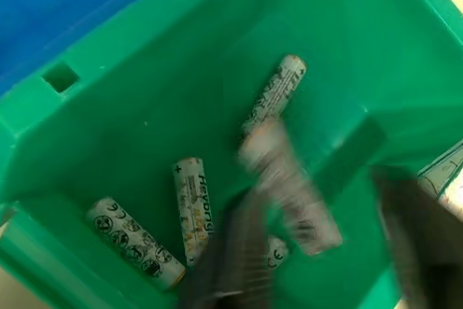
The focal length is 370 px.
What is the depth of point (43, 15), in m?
0.17
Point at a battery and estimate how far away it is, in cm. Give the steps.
Position in the image: (113, 223)
Opposite edges: (93, 205), (176, 283)
Size in pixels = sqrt((176 - 93)^2 + (283 - 205)^2) = 114 px
Physical size: about 4.9 cm
Depth = focal length * physical size / size in pixels = 370 * 4.9 / 114 = 15.9 cm
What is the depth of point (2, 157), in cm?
9.7
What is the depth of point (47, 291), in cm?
12.1
